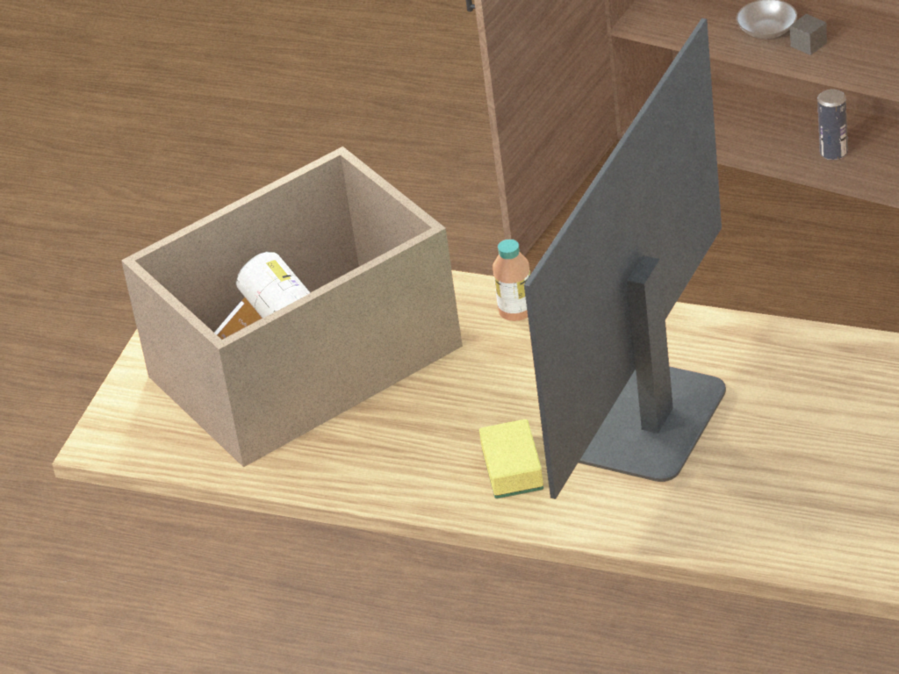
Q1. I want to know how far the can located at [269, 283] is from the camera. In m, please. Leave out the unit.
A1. 4.43

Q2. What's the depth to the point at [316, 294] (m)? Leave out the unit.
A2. 4.34

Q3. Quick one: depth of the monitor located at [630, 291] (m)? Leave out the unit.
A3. 4.21

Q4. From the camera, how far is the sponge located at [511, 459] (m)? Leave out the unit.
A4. 4.31

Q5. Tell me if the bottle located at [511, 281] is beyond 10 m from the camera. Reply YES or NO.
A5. NO

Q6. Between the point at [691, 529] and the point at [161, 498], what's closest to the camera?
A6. point at [691, 529]

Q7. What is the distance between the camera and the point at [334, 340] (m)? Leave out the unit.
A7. 4.40

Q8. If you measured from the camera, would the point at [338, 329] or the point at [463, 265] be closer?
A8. point at [338, 329]

